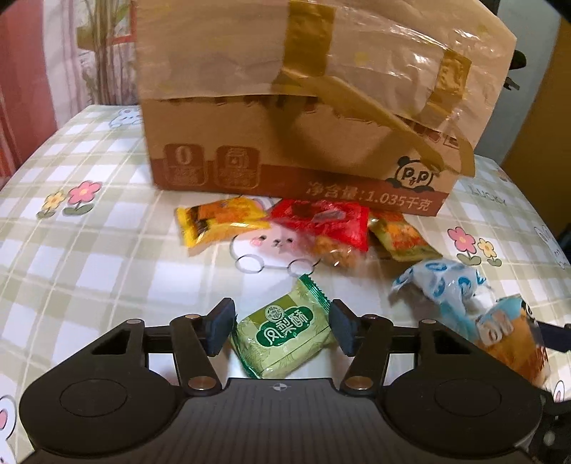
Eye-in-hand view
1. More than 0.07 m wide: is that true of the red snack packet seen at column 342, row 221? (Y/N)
N
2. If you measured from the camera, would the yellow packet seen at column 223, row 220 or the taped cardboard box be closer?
taped cardboard box
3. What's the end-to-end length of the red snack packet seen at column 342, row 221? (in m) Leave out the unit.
0.078
